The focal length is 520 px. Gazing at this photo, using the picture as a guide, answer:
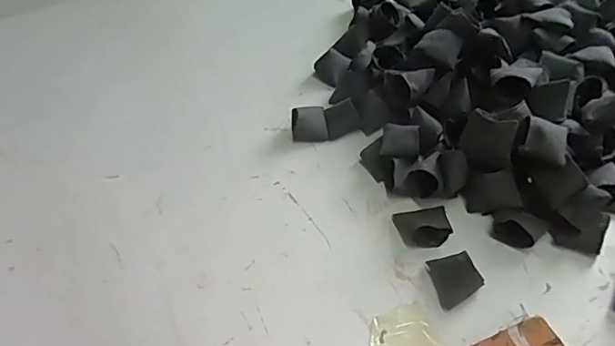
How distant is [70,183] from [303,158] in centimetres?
23.4

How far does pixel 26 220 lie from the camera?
49.3 centimetres

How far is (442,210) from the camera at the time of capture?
0.46 meters

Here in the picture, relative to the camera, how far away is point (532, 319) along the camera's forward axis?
1.252 feet

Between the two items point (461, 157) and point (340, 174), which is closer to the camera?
point (461, 157)

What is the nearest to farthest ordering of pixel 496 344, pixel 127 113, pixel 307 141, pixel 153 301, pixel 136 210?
pixel 496 344 < pixel 153 301 < pixel 136 210 < pixel 307 141 < pixel 127 113

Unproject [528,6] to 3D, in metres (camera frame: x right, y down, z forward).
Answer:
(0.238, -0.179, 0.559)

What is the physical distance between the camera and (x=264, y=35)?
27.67 inches

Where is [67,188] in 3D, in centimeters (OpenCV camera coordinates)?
(-23.8, 1.6, 51.3)

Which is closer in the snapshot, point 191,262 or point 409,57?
point 191,262

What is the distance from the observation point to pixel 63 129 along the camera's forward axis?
594 mm

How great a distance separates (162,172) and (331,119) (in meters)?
0.18

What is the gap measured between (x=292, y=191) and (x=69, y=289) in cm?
21.2

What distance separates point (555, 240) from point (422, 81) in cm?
19.0

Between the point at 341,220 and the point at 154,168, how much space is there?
198 millimetres

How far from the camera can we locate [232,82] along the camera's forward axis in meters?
0.63

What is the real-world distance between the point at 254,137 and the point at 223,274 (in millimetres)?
164

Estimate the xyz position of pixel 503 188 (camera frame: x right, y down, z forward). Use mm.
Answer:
(169, 14, 445)

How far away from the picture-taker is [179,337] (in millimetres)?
401

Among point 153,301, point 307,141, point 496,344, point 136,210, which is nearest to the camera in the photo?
point 496,344

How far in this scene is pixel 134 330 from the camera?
40.6 cm

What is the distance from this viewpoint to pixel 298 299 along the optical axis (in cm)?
41.7

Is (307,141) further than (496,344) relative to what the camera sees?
Yes
